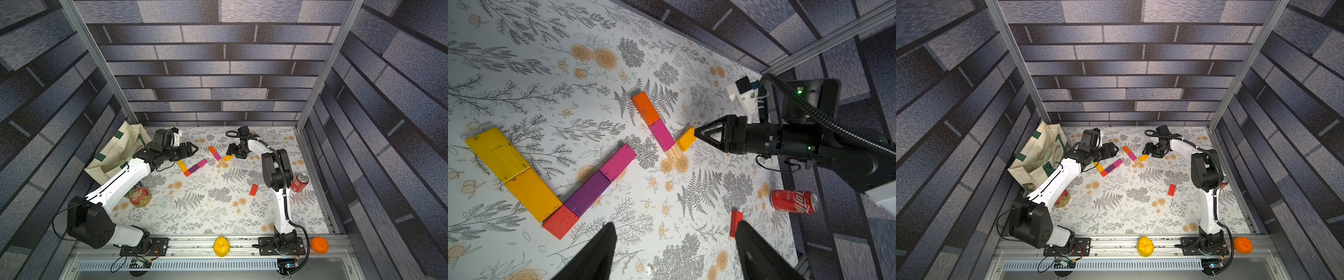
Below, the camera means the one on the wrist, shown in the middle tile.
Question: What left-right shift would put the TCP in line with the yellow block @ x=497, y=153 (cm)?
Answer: The arm's lateral step to align the jaws with the yellow block @ x=497, y=153 is 21.1 centimetres left.

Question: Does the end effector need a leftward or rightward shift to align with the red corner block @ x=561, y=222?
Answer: From the hand's current position, the red corner block @ x=561, y=222 is to the left.

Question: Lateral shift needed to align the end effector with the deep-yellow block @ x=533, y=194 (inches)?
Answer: The horizontal offset in the image from the tool tip to the deep-yellow block @ x=533, y=194 is 7.0 inches left.

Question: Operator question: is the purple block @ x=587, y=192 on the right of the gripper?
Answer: no

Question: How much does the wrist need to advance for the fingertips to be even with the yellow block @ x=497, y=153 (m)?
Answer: To be level with the yellow block @ x=497, y=153, the gripper must still advance 0.098 metres.

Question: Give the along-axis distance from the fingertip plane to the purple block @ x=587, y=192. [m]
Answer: The axial distance from the jaws to the purple block @ x=587, y=192 is 0.112 metres.

